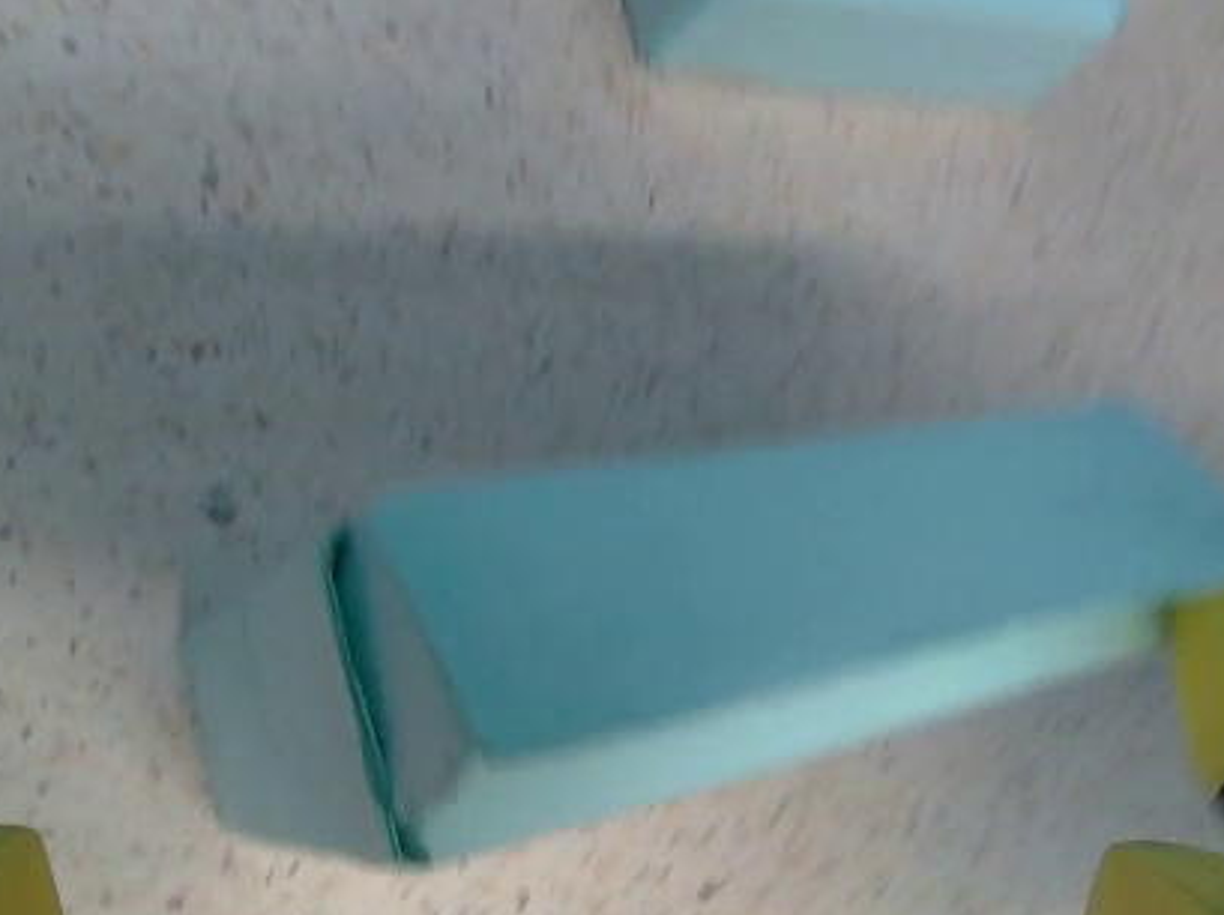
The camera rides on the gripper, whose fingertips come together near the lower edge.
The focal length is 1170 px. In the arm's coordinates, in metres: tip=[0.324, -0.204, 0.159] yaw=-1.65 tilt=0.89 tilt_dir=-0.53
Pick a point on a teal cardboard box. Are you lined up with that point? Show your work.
Teal cardboard box: at (510, 656)
Where the gripper would land if lowered vertically: (345, 868)
Gap right in the picture ≈ 0.008 m
Gap up in the picture ≈ 0.024 m
Picture right, in the arm's axes = (cos(yaw), sin(yaw)) = (cos(-1.65), sin(-1.65)) = (-0.079, -0.997)
Picture up, in the arm's axes = (-sin(yaw), cos(yaw)) = (0.997, -0.079)
Move = gap right × picture right + gap up × picture up = 0.008 × (-0.079, -0.997) + 0.024 × (0.997, -0.079) = (0.023, -0.010) m
New position = tip + move = (0.324, -0.204) + (0.023, -0.010) = (0.347, -0.214) m
Distance to move = √(0.023² + (-0.010)²) = 0.025 m
Lined up (within 0.02 m)? 0.025 ≥ 0.02, so no
